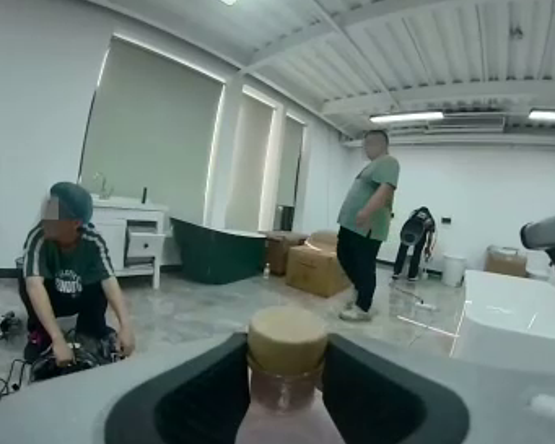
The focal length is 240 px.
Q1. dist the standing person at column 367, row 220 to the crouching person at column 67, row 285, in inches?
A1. About 78.2 inches apart.

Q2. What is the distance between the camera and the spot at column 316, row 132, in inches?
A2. I'd estimate 179.6 inches.

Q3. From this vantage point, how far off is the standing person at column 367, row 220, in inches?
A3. The depth is 73.4 inches.

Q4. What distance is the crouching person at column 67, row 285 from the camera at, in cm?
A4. 101.1 centimetres or so.

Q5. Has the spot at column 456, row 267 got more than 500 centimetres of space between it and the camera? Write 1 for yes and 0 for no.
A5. 0

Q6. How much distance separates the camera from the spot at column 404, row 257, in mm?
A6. 3683 millimetres.

